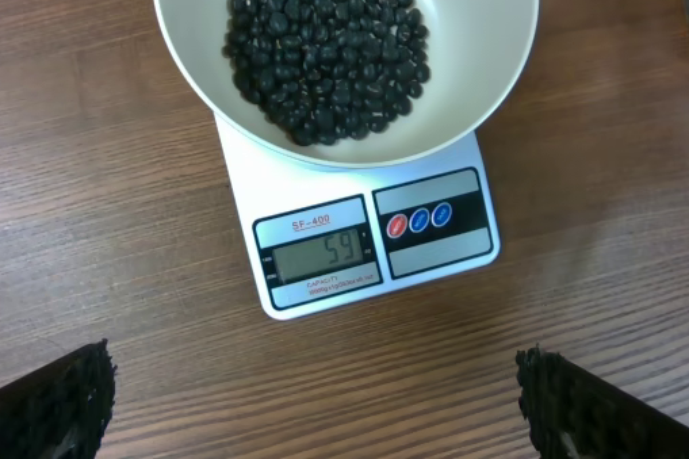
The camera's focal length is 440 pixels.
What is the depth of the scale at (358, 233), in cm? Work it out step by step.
Actual size ≈ 15.0 cm
Edges: (241, 220), (482, 162)
Size in pixels = √((482 - 241)² + (220 - 162)²) = 248 px
Distance = focal length × actual size / size in pixels = 440 × 15.0 / 248 = 26.6 cm
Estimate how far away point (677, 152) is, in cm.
30.8
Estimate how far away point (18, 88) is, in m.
0.270
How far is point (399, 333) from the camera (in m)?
0.280
